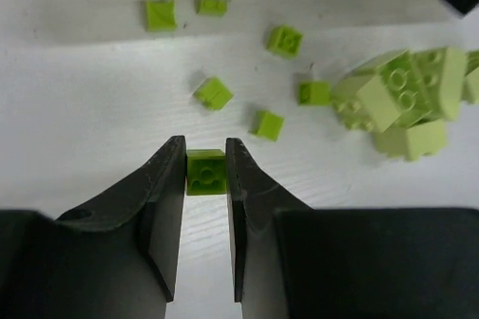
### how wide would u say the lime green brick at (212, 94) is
Roughly 1.8 cm

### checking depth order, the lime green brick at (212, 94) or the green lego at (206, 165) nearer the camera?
The green lego

